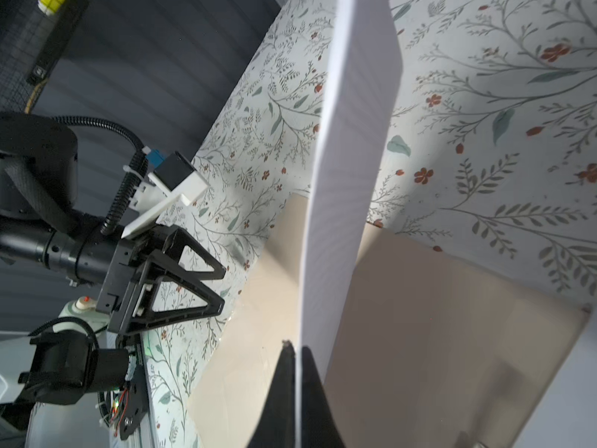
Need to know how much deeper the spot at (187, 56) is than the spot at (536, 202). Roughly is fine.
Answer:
36 cm.
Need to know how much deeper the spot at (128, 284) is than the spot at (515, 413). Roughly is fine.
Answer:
5 cm.
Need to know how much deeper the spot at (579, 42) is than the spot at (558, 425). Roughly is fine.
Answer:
5 cm.
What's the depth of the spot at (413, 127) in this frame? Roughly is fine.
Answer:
26 cm.
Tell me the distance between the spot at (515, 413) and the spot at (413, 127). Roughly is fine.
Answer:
23 cm.
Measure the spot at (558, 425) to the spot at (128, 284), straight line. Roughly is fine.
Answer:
30 cm.
